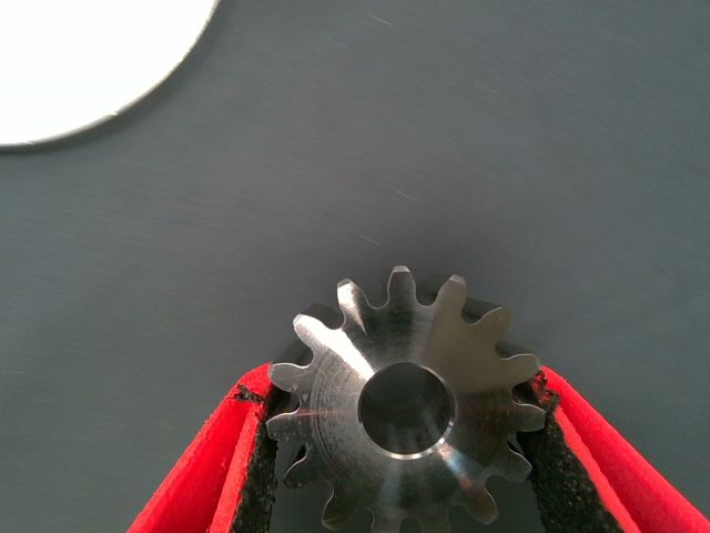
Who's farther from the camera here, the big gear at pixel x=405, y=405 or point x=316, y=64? Point x=316, y=64.
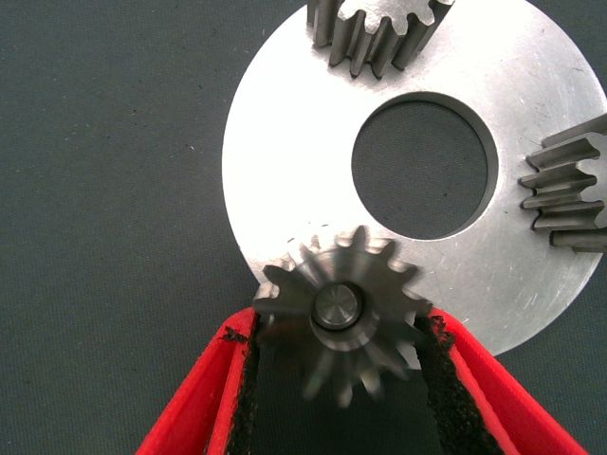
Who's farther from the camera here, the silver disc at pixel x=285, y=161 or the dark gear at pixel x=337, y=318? The silver disc.
